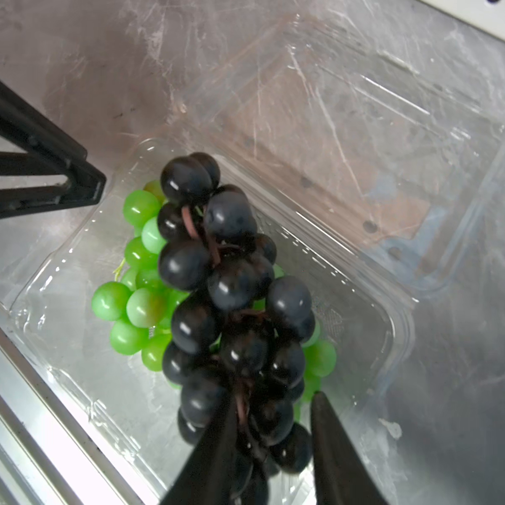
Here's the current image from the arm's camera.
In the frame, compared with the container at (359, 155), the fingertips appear lower.
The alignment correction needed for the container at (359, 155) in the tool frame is 0.06 metres to the right and 0.05 metres up.
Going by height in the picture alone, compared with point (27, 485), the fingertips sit higher.
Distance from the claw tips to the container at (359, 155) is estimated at 0.16 metres.
